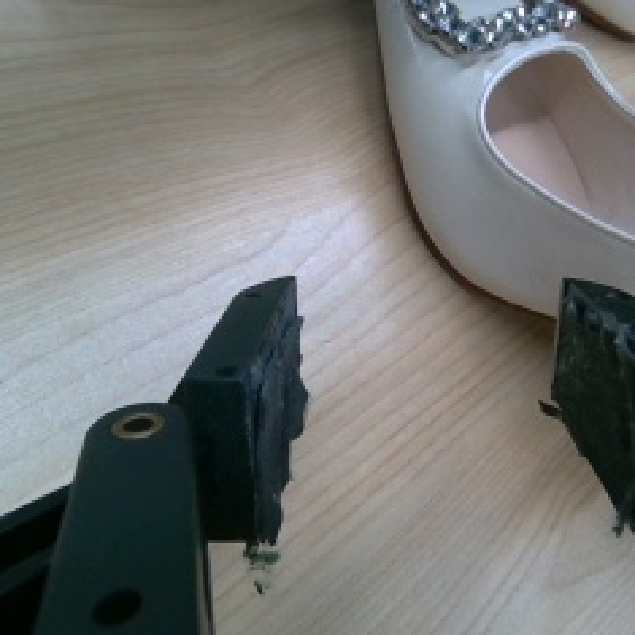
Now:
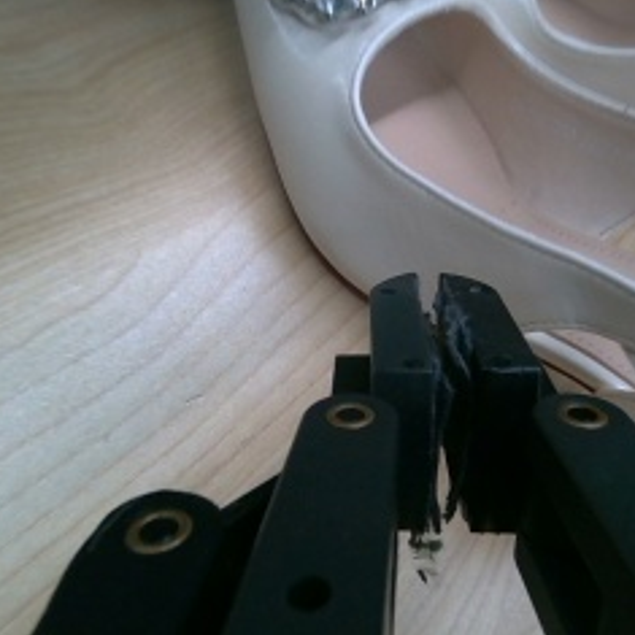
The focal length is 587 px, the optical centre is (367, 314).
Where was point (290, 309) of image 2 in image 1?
[402, 283]
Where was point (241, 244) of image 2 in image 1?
[367, 226]
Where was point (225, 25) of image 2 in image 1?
[362, 47]
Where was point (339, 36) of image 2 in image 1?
[470, 65]
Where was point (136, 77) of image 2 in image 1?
[293, 82]
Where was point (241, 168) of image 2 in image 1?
[370, 165]
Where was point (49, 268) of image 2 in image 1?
[222, 225]
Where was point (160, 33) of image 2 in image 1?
[312, 49]
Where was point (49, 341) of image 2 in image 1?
[220, 282]
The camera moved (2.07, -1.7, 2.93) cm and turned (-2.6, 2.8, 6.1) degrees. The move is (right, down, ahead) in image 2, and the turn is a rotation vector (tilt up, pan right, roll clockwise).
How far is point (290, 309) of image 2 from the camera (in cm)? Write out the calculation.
Same point in image 1: (402, 283)
Lens distortion: small
Without the rotation = (402, 283) rotated by (2.6, -2.8, -6.1) degrees = (368, 254)
Shift in x = 368 - 290 = 78 px
Pixels from centre = 368 - 367 = 1 px
Depth = (focal length · move right - pixels from centre · move ahead) / shift = (587 · 2.07 - 1 · 2.93) / 78 = (1215.09 - 2.93) / 78 = 1212.16 / 78 = 15.5 cm
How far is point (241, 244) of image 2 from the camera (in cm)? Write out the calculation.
Same point in image 1: (367, 226)
Lens distortion: small
Without the rotation = (367, 226) rotated by (2.6, -2.8, -6.1) degrees = (327, 200)
Shift in x = 327 - 241 = 86 px
Pixels from centre = 327 - 367 = -40 px
Depth = (focal length · move right - pixels from centre · move ahead) / shift = (587 · 2.07 - (-40) · 2.93) / 86 = (1215.09 - (-117.2)) / 86 = 1332.29 / 86 = 15.5 cm
